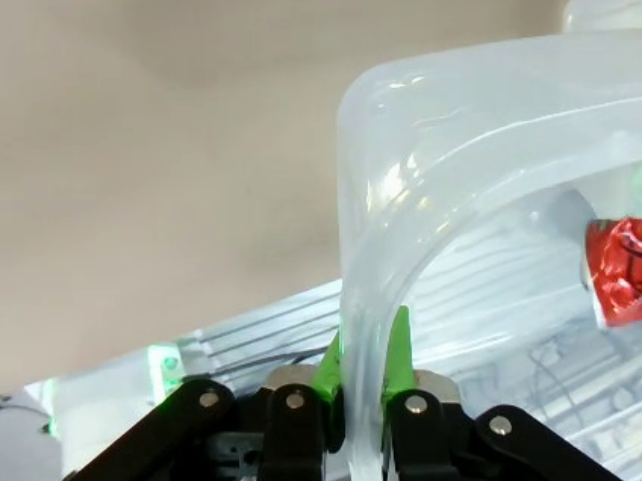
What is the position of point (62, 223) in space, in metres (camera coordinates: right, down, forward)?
(-0.175, -0.010, 0.346)

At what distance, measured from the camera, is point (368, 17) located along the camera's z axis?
316 mm

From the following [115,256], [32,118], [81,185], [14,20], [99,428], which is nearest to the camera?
[14,20]

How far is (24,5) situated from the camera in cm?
25.3

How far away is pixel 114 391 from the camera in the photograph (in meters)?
0.544

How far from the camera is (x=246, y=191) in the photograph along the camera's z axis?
372 mm

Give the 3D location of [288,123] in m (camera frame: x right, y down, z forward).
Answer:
(-0.021, -0.076, 0.349)

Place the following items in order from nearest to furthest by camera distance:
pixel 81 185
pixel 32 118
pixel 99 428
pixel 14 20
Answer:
1. pixel 14 20
2. pixel 32 118
3. pixel 81 185
4. pixel 99 428

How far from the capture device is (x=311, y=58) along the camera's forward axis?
0.324 m

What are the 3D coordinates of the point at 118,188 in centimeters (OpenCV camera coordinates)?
(-13.3, -3.3, 34.3)

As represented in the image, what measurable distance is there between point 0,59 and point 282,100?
17.6 cm

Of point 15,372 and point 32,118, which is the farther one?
point 15,372

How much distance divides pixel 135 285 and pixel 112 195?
0.081 metres

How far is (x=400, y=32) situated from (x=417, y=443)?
287 millimetres

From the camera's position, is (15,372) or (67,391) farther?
(67,391)

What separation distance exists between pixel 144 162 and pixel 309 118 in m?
0.111

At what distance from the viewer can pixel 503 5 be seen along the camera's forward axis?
1.096 feet

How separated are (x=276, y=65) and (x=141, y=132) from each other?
9.3cm

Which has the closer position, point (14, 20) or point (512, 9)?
point (14, 20)

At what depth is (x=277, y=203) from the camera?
1.267ft

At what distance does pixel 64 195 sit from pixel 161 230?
0.073 m

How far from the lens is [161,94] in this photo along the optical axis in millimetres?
311

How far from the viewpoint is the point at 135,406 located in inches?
21.20
